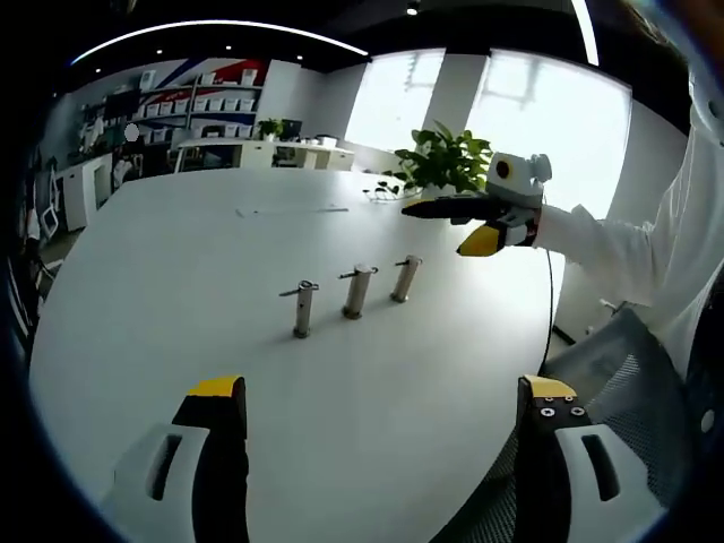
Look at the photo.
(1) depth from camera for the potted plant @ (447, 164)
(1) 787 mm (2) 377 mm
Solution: 1
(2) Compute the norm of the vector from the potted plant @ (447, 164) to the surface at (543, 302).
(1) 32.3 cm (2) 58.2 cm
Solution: 2
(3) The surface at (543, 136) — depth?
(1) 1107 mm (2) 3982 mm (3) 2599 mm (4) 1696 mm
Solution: 4
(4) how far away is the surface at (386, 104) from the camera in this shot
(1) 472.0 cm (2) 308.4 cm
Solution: 2
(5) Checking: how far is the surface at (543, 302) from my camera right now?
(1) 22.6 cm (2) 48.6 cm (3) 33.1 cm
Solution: 2
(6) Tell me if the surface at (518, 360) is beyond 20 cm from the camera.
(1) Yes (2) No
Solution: 1
